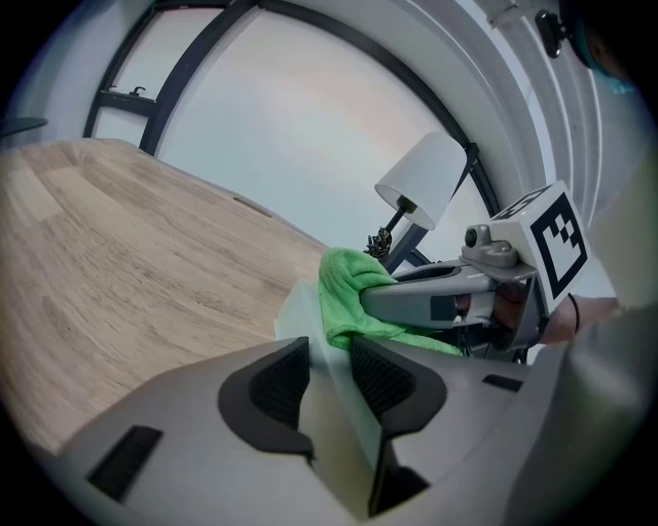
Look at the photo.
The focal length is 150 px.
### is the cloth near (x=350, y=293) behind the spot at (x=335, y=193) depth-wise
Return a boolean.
false

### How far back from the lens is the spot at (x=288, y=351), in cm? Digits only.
8.9

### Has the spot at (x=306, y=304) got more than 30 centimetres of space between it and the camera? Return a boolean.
false

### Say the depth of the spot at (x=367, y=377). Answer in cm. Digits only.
8.9

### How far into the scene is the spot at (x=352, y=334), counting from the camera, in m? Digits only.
0.107

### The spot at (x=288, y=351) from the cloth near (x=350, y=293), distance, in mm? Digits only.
65

